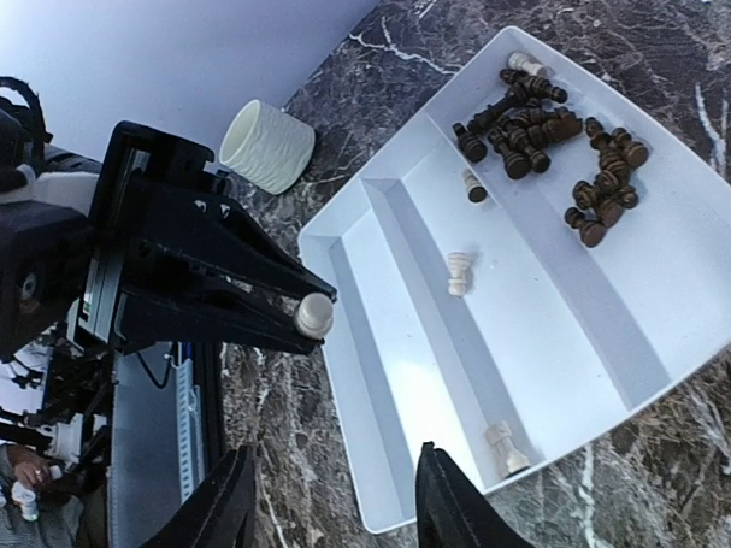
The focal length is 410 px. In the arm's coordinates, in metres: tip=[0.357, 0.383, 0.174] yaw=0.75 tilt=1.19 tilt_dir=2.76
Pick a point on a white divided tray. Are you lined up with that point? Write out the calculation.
White divided tray: pixel (566, 336)
Going straight down, the gripper lands at: (546, 460)
Gap right in the picture ≈ 0.024 m
Gap up in the picture ≈ 0.065 m
Picture right, in the arm's axes = (cos(yaw), sin(yaw)) = (cos(0.75), sin(0.75)) = (0.732, 0.682)
Picture up, in the arm's axes = (-sin(yaw), cos(yaw)) = (-0.682, 0.732)
Move = gap right × picture right + gap up × picture up = 0.024 × (0.732, 0.682) + 0.065 × (-0.682, 0.732) = (-0.027, 0.064) m
Goal = tip + move = (0.357, 0.383) + (-0.027, 0.064) = (0.330, 0.447) m
Length of the move = √((-0.027)² + 0.064²) = 0.069 m
Lined up (within 0.02 m)? 0.069 ≥ 0.02, so no
